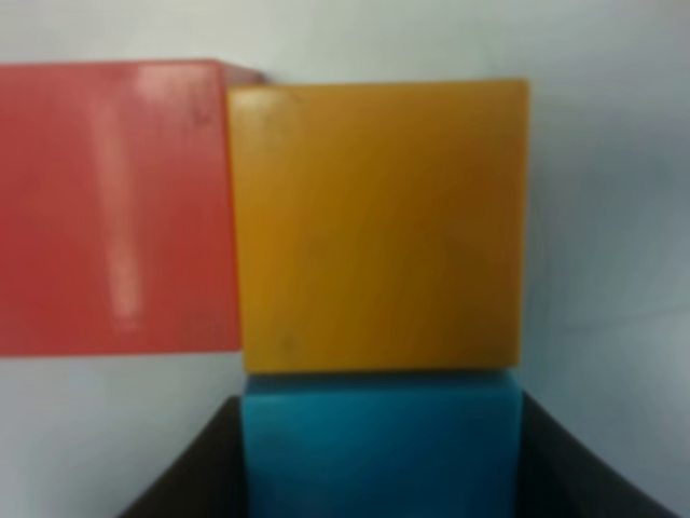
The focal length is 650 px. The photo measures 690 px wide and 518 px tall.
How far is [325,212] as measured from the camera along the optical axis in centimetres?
9.7

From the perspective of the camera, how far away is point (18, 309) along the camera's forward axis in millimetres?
101

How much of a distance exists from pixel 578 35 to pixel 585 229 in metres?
0.036

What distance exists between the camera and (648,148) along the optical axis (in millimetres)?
126

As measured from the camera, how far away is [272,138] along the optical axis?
0.309 feet

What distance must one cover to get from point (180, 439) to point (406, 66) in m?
0.088

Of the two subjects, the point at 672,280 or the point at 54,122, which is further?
the point at 672,280

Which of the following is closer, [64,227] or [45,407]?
[64,227]

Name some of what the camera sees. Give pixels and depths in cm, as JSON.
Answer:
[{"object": "light blue matte cube", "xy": [377, 449], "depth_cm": 9.6}, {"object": "red matte cube", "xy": [113, 205], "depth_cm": 9.8}, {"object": "plain orange matte cube", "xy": [377, 220], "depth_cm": 9.7}]

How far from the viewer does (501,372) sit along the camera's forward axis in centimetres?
10.2

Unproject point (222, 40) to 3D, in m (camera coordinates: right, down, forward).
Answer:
(-0.023, -0.040, 0.122)

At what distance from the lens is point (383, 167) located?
9.5 centimetres

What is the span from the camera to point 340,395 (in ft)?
0.312

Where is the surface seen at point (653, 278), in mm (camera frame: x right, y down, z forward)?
(61, 4, 132)

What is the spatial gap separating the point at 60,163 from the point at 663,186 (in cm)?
10.7

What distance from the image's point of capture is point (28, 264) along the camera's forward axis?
3.92 inches

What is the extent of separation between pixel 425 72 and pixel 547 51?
0.022 metres
